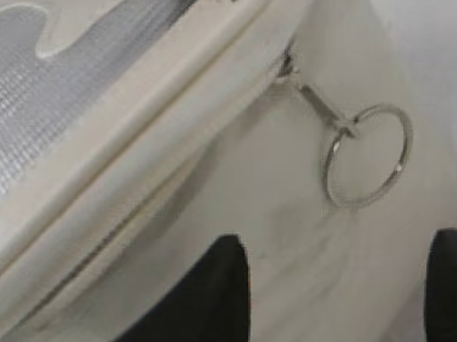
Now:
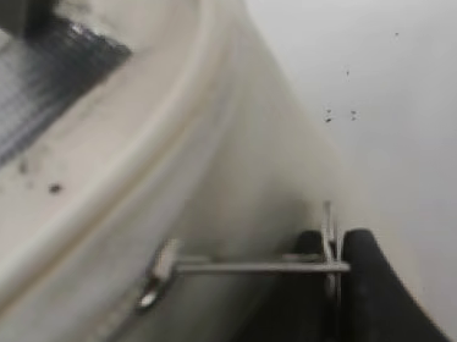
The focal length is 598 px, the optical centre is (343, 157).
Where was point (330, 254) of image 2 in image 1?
on the gripper
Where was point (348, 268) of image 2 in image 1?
on the gripper
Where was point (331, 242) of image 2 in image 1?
on the gripper
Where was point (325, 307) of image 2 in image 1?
on the gripper
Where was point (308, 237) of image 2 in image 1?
on the gripper
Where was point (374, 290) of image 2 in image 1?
on the gripper
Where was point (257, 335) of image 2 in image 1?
on the gripper
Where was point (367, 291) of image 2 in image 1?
on the gripper
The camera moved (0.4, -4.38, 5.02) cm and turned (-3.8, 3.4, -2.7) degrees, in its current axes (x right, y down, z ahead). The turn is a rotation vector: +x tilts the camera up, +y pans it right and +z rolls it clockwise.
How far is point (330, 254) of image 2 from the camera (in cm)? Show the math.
In image 1: it moves with the camera, so can't triangulate
Depth by eye ≈ 10.7 cm
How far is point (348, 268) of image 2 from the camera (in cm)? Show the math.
In image 1: it moves with the camera, so can't triangulate
Depth by eye ≈ 10.2 cm
